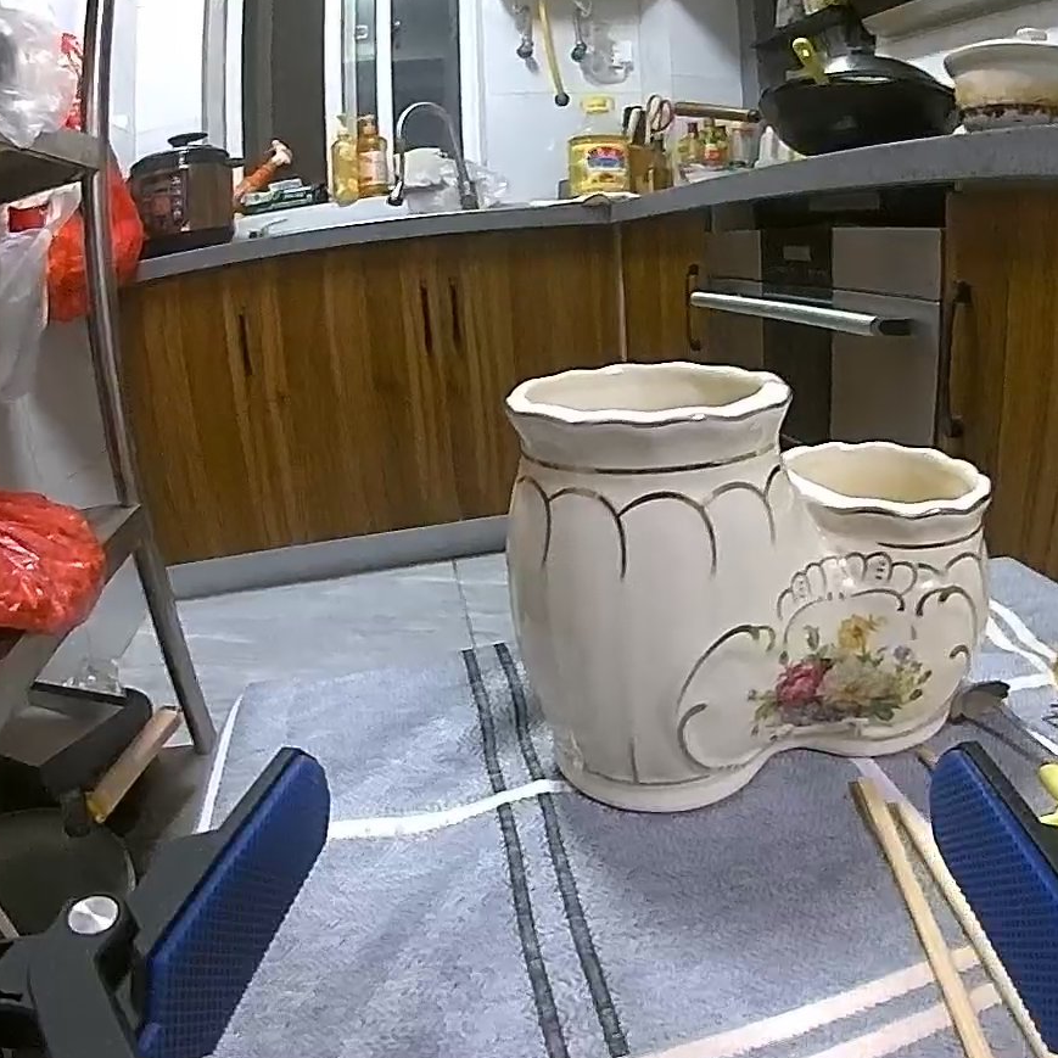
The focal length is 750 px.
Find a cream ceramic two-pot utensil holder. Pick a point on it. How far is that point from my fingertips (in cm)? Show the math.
Where the fingertips would meet: at (621, 748), depth ≈ 13.1 cm
Cream ceramic two-pot utensil holder: at (731, 593), depth ≈ 20.2 cm
Forward = object depth − fingertip depth = 20.2 − 13.1 = 7.1 cm
Right of the fingertips ≈ 2.9 cm
Down from the fingertips ≈ -2.4 cm
Total distance = √(forward² + right² + down²) = √(7.1² + 2.9² + (-2.4)²) = 8.0 cm
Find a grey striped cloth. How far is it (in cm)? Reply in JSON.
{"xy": [438, 970], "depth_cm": 17.6}
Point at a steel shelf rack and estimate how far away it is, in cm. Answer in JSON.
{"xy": [108, 284], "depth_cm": 65.4}
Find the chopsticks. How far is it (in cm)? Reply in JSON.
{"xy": [950, 983], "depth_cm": 16.2}
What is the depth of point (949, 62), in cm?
76.0
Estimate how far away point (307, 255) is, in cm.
137.3
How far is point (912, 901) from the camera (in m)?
0.191
